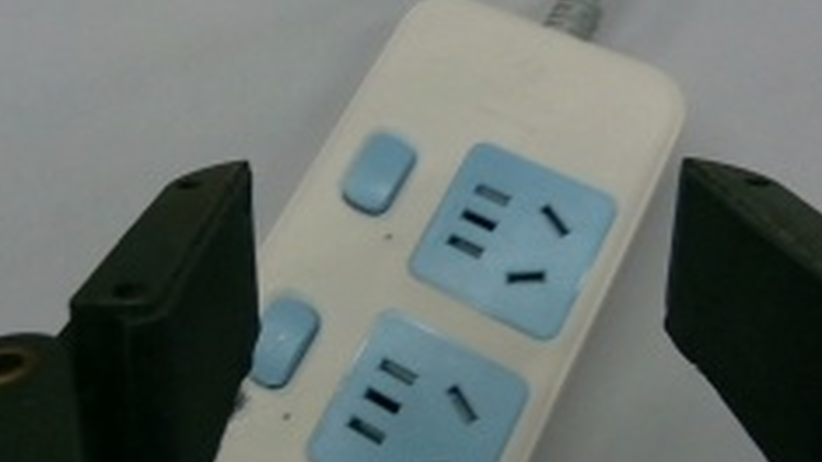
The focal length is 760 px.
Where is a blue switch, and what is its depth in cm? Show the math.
Location: (383, 166)
Endpoints: (357, 209), (399, 136)
Span in the image = sqrt((399 - 357)^2 + (209 - 136)^2) = 84 px
Physical span: about 1.9 cm
Depth = focal length * physical span / span in the image = 760 * 1.9 / 84 = 17.2 cm
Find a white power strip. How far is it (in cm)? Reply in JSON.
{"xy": [445, 250], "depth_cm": 16.0}
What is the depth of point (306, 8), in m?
0.228
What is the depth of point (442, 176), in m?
0.167
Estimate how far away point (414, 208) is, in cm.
16.5
